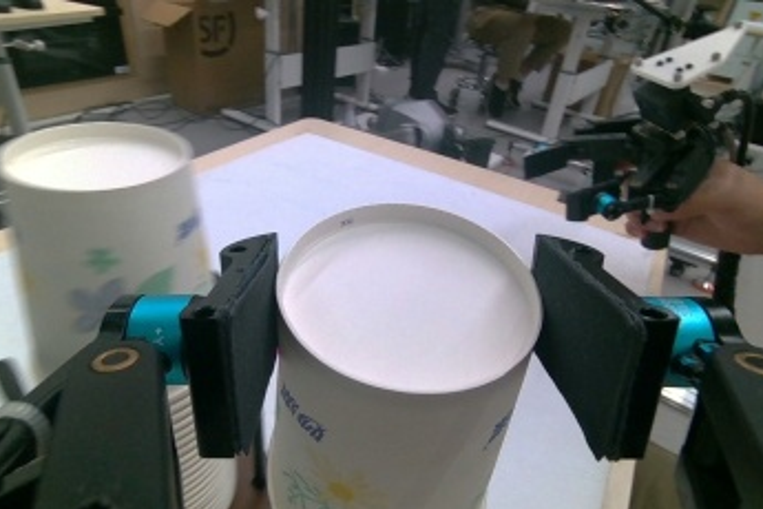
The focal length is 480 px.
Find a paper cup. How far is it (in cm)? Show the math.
Location: (410, 304)
Edges: (280, 364), (523, 377)
Apparent size = sqrt((523 - 280)**2 + (377 - 364)**2) = 243 px
Real size ~ 4.4 cm
Depth = focal length * real size / apparent size = 480 * 4.4 / 243 = 8.7 cm
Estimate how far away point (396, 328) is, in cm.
8.6
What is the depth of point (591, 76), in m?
2.781
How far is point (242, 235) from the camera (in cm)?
48.3
